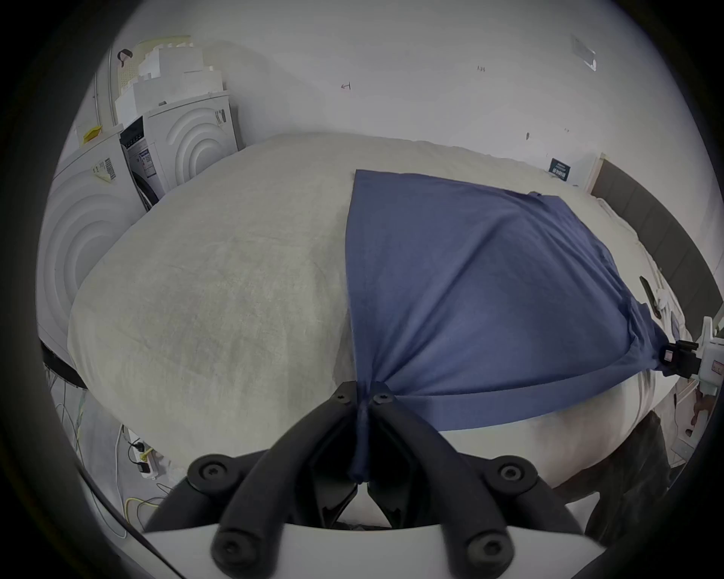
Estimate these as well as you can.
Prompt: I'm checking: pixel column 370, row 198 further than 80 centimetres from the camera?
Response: nope

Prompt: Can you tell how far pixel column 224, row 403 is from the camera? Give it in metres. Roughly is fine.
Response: 0.14 metres

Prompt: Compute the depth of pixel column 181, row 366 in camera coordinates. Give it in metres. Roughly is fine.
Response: 0.16 metres

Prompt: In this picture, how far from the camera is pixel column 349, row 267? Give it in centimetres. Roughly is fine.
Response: 22 centimetres

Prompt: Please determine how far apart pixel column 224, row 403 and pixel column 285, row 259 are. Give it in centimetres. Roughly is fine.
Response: 18 centimetres

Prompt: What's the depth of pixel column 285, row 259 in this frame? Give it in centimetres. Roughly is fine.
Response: 25 centimetres

